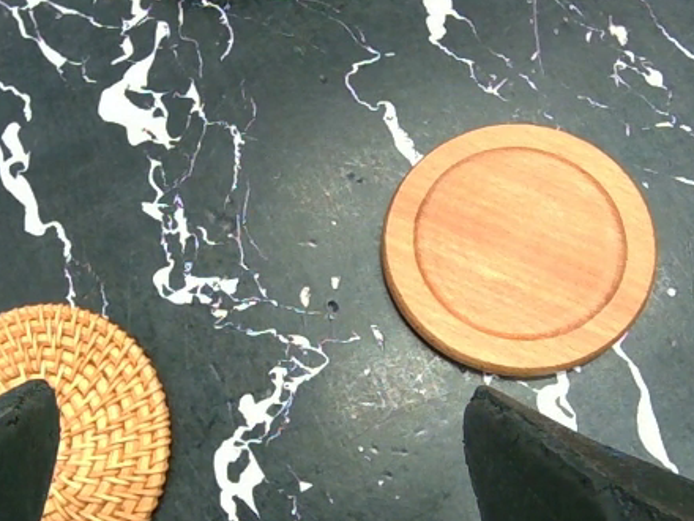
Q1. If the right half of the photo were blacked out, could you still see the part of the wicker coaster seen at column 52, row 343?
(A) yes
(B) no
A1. (A) yes

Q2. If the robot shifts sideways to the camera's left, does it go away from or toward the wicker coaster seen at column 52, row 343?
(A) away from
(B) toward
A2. (B) toward

